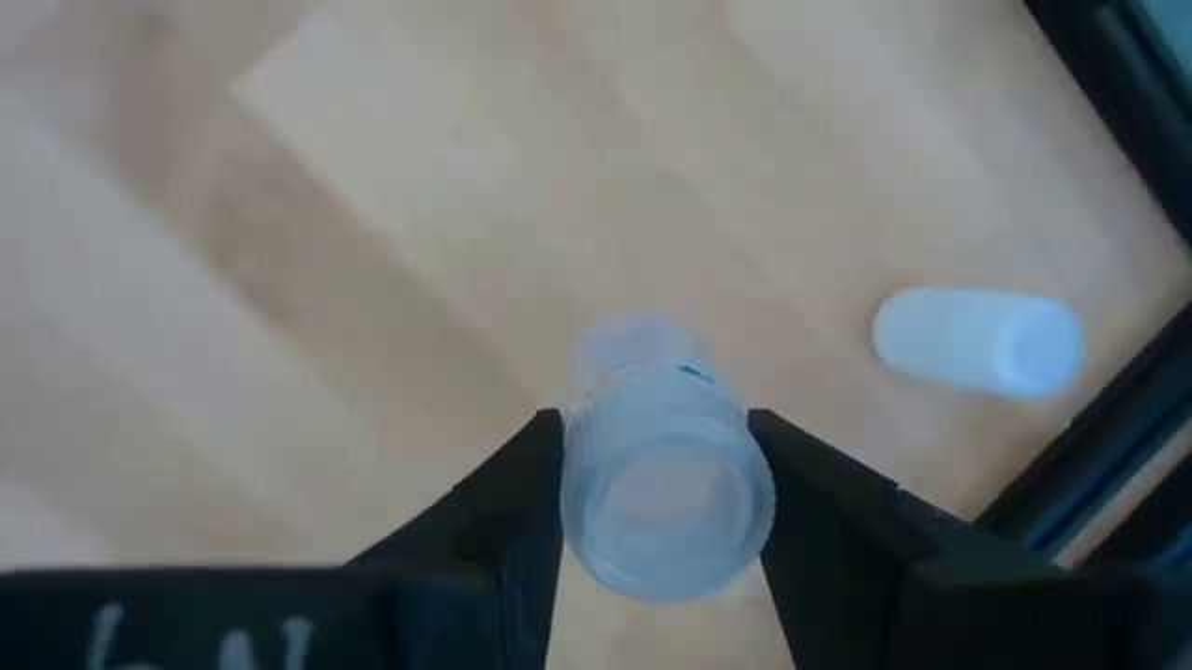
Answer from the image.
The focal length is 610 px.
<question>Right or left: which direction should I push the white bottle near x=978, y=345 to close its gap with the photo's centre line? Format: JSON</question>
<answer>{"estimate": "left"}</answer>
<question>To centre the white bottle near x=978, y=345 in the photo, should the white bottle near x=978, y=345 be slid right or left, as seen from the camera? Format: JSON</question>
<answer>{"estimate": "left"}</answer>
